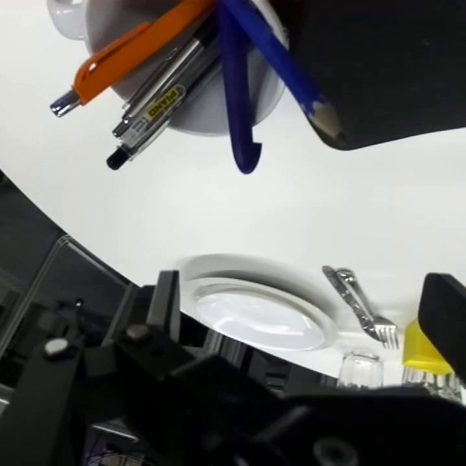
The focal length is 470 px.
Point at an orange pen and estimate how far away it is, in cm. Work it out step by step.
Position in the image: (147, 48)
Edges: (130, 31), (148, 58)
Apparent span = sqrt((148 - 130)^2 + (58 - 31)^2) = 32 px
Physical span: about 1.3 cm
Distance from the camera = focal length * physical span / apparent span = 470 * 1.3 / 32 = 19.1 cm
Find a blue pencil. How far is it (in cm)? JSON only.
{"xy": [279, 65], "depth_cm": 15.7}
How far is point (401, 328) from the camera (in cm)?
60.5
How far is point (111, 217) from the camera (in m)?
0.568
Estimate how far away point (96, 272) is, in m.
2.650
